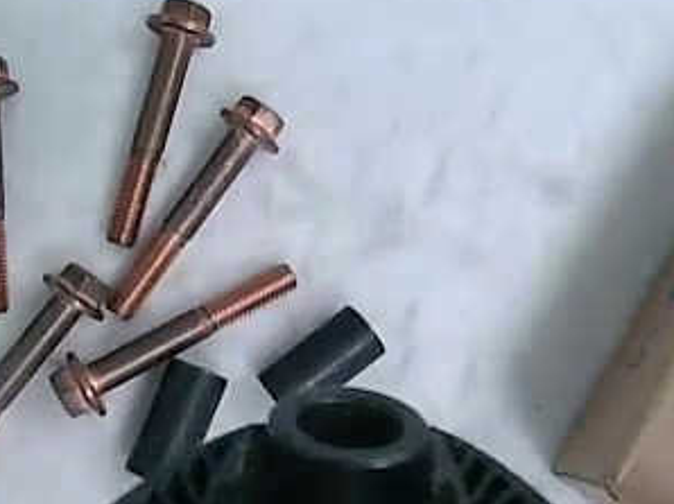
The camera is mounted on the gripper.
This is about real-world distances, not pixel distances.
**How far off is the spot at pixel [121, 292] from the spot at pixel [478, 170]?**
The actual distance between the spot at pixel [478, 170] and the spot at pixel [121, 292] is close to 0.111 m.

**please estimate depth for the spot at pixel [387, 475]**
In camera coordinates, the spot at pixel [387, 475] has a depth of 0.116 m.

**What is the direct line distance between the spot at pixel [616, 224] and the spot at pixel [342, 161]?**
As the crow flies, the spot at pixel [616, 224] to the spot at pixel [342, 161] is 0.085 m.

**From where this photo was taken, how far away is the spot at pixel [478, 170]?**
The z-distance from the camera to the spot at pixel [478, 170] is 0.307 m.

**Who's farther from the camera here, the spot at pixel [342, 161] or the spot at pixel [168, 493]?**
Looking at the spot at pixel [342, 161] and the spot at pixel [168, 493], the one further back is the spot at pixel [342, 161].

